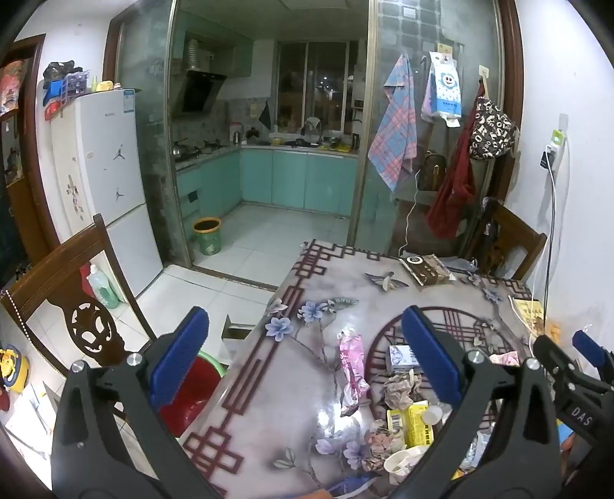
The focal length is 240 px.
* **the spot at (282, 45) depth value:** 236.6 centimetres.
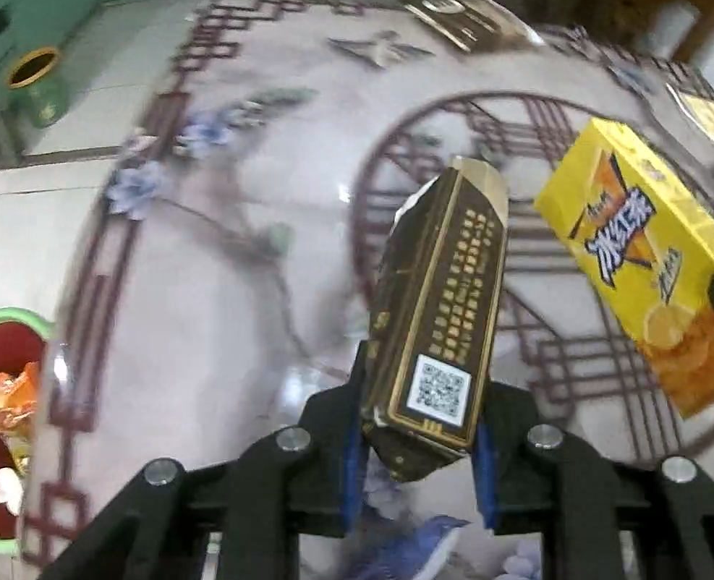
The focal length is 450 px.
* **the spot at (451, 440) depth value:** 8.2 centimetres.
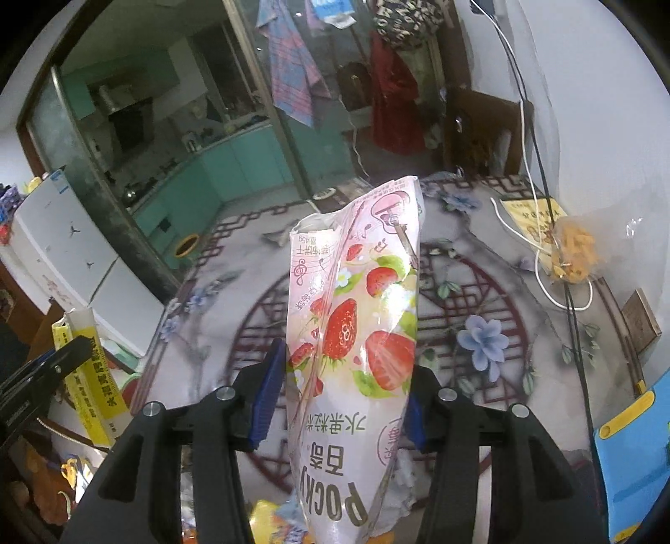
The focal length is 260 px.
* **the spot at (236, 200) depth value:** 274.4 centimetres.
